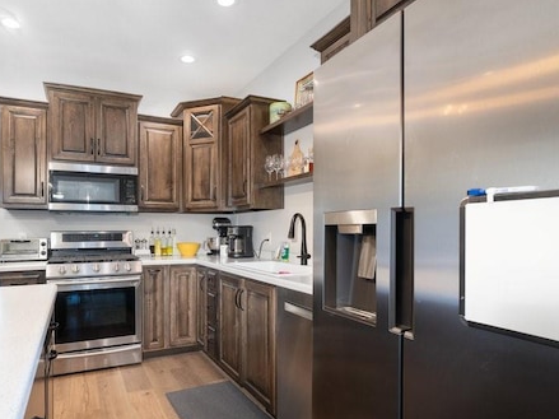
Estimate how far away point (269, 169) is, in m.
3.00
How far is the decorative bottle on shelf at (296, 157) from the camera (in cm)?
267.8
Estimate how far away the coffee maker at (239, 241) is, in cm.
356.2
